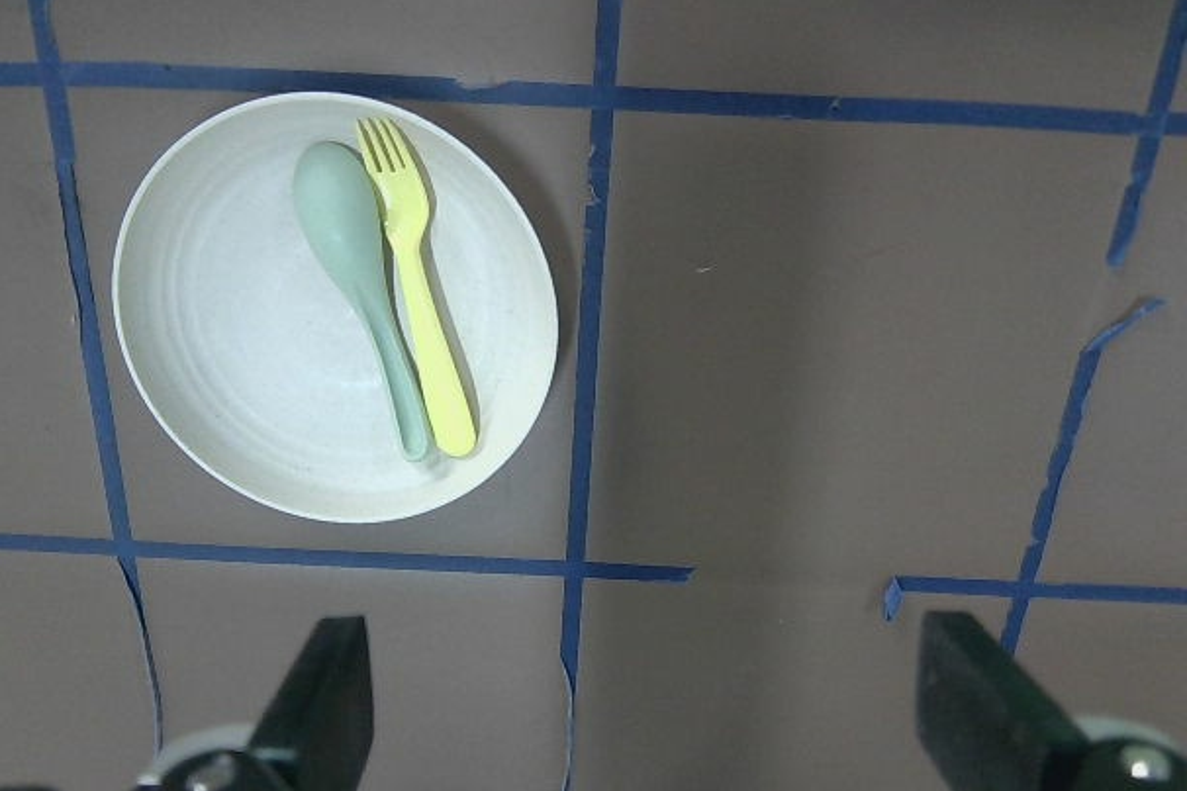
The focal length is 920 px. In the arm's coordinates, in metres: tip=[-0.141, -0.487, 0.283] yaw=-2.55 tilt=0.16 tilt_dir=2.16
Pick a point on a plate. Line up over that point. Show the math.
Plate: at (249, 355)
Spot straight below the gripper: (612, 273)
Error right in the picture ≈ -0.174 m
Error up in the picture ≈ -0.035 m
Picture right, in the arm's axes = (cos(yaw), sin(yaw)) = (cos(-2.55), sin(-2.55)) = (-0.830, -0.558)
Picture up, in the arm's axes = (-sin(yaw), cos(yaw)) = (0.558, -0.830)
Move = error right · picture right + error up · picture up = -0.174 · (-0.830, -0.558) + (-0.035) · (0.558, -0.830) = (0.125, 0.126) m
Goal = tip + move = (-0.141, -0.487) + (0.125, 0.126) = (-0.016, -0.361) m
Length of the move = √(0.125² + 0.126²) = 0.177 m
Lined up already (within 0.02 m)? 0.177 ≥ 0.02, so no
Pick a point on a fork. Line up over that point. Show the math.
Fork: at (392, 169)
Spot straight below the gripper: (612, 273)
Error right in the picture ≈ -0.094 m
Error up in the picture ≈ 0.051 m
Picture right, in the arm's axes = (cos(yaw), sin(yaw)) = (cos(-2.55), sin(-2.55)) = (-0.830, -0.558)
Picture up, in the arm's axes = (-sin(yaw), cos(yaw)) = (0.558, -0.830)
Move = error right · picture right + error up · picture up = -0.094 · (-0.830, -0.558) + 0.051 · (0.558, -0.830) = (0.106, 0.010) m
Goal = tip + move = (-0.141, -0.487) + (0.106, 0.010) = (-0.035, -0.477) m
Length of the move = √(0.106² + 0.010²) = 0.106 m
Lined up already (within 0.02 m)? 0.106 ≥ 0.02, so no
